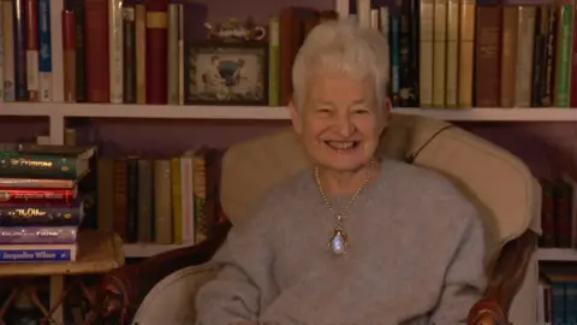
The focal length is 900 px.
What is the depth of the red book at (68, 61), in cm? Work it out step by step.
Edges: (68, 9), (70, 102)
Actual span ≈ 25.1 cm
Span in the image = √((70 - 68)² + (102 - 9)²) = 93 px
Depth = focal length · actual span / span in the image = 900 · 25.1 / 93 = 242.9 cm
